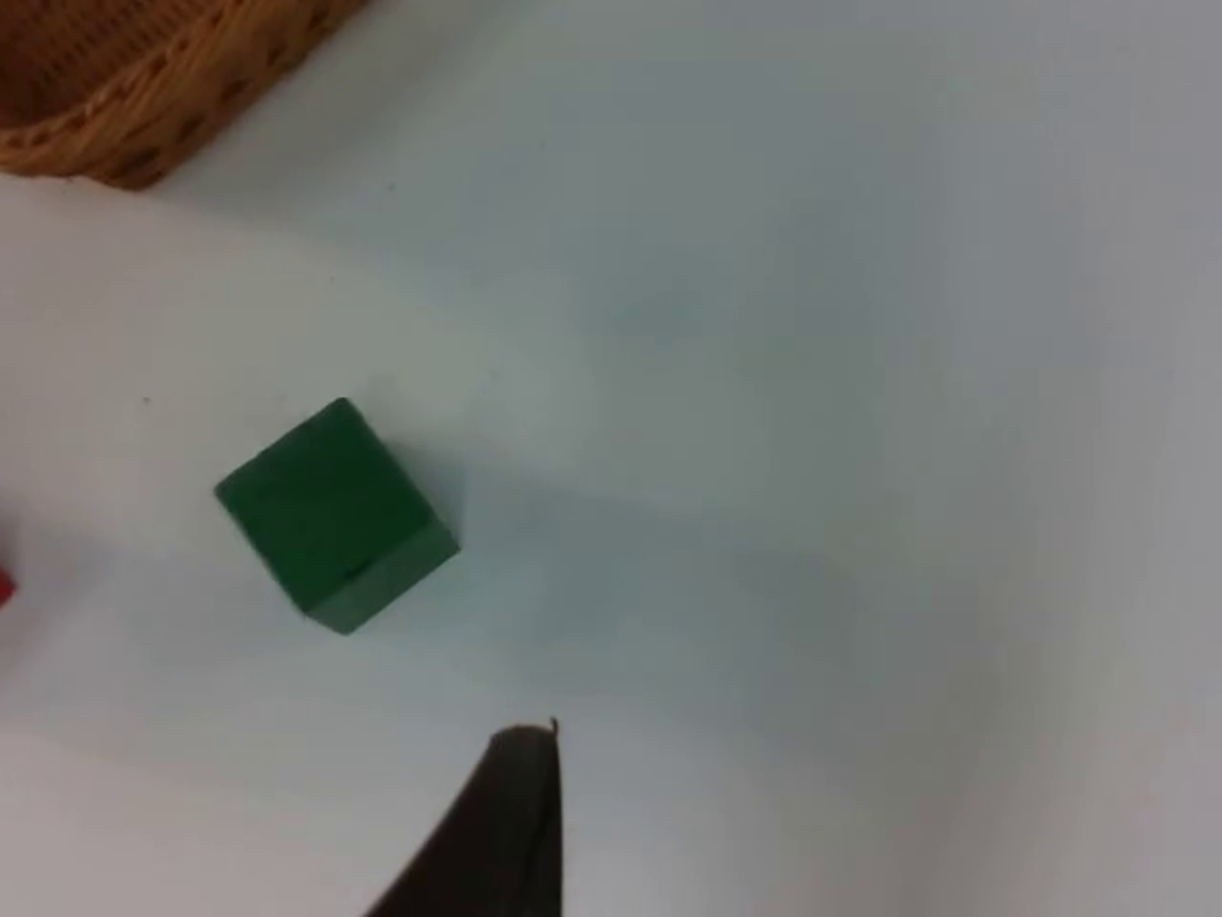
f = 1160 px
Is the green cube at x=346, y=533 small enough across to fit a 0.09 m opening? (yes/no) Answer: yes
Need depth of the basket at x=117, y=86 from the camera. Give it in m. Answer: approximately 0.364 m
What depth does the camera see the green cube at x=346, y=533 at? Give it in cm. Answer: approximately 34.1 cm
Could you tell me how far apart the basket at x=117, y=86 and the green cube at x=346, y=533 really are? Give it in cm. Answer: approximately 15.9 cm
